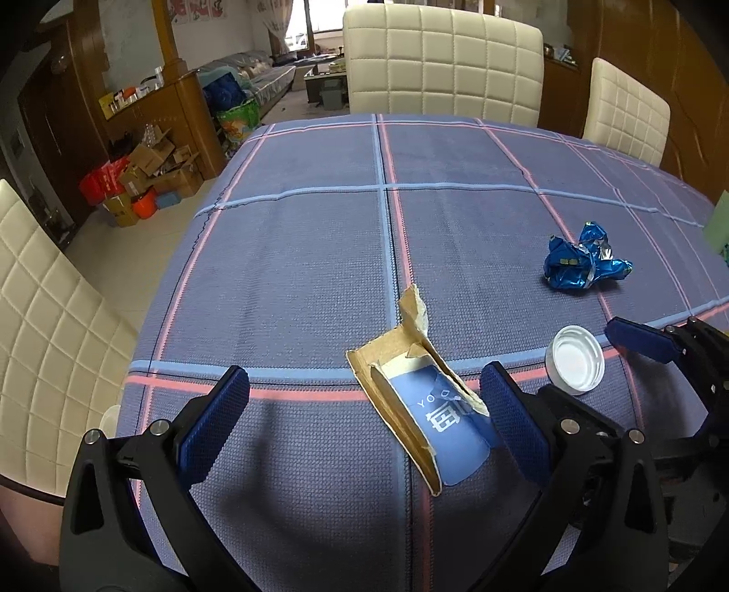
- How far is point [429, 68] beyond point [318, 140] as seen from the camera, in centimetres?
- Looks like 8.0 cm.
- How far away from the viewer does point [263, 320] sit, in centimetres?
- 16.0 cm from the camera.
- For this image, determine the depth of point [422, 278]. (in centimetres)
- Its depth is about 17.2 cm.
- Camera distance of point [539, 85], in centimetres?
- Estimated at 36.5 cm.
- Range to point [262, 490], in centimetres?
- 10.4 cm or so.
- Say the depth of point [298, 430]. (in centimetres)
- About 12.3 cm.
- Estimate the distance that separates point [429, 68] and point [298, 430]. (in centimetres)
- About 56.7 cm, straight-line.
